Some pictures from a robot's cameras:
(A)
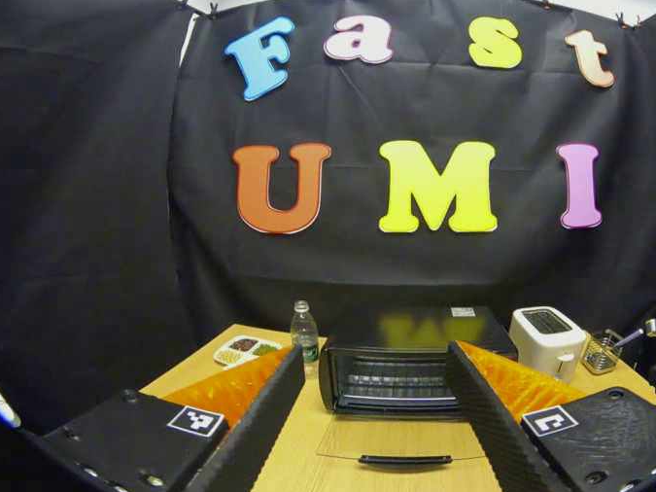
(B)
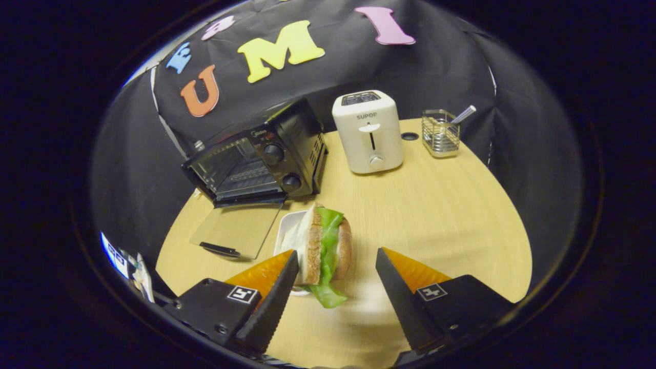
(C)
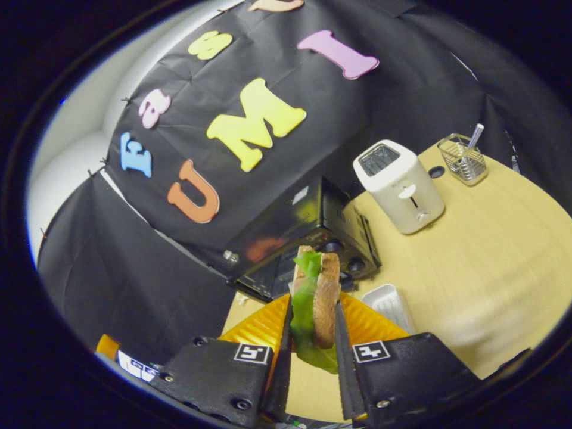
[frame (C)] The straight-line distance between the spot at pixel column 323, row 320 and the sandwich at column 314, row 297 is 2 cm.
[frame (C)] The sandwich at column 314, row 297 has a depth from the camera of 11 cm.
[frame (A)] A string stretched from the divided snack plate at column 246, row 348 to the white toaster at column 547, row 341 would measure 68 cm.
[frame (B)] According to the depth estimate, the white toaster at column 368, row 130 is 24 cm from the camera.
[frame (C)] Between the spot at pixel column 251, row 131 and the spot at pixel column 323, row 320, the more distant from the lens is the spot at pixel column 251, row 131.
